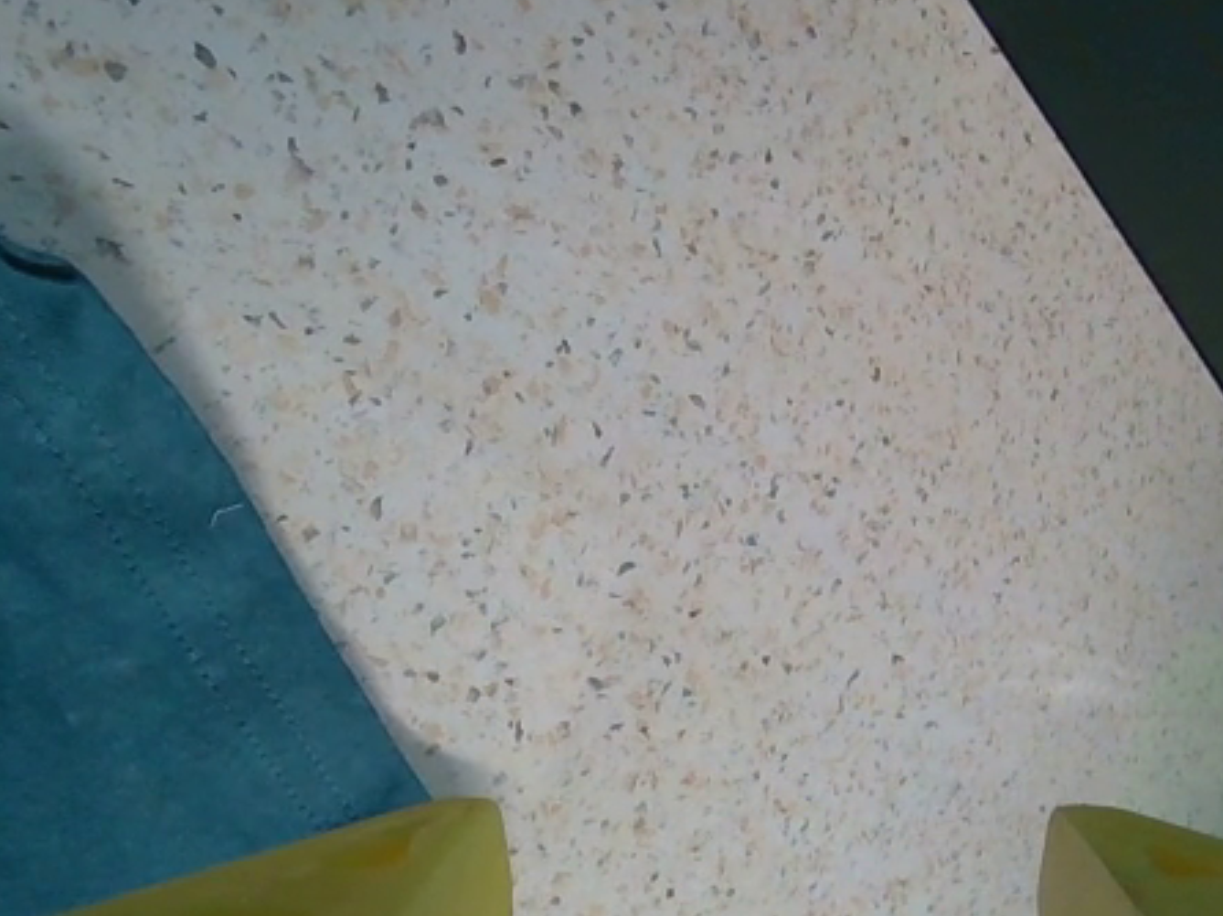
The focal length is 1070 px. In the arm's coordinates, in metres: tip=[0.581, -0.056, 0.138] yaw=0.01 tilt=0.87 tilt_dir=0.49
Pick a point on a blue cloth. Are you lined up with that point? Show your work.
Blue cloth: at (122, 706)
Spot straight below the gripper: (254, 617)
Offset right in the image: about -0.020 m
Offset up in the image: about -0.011 m
Image right, in the arm's axes = (cos(yaw), sin(yaw)) = (cos(0.01), sin(0.01)) = (1.000, 0.010)
Image up, in the arm's axes = (-sin(yaw), cos(yaw)) = (-0.010, 1.000)
Move = offset right * image right + offset up * image up = -0.020 * (1.000, 0.010) + (-0.011) * (-0.010, 1.000) = (-0.020, -0.011) m
New position = tip + move = (0.581, -0.056) + (-0.020, -0.011) = (0.561, -0.067) m
Distance to move = sqrt((-0.020)^2 + (-0.011)^2) = 0.023 m
Lined up (within 0.02 m)? 0.023 >= 0.02, so no
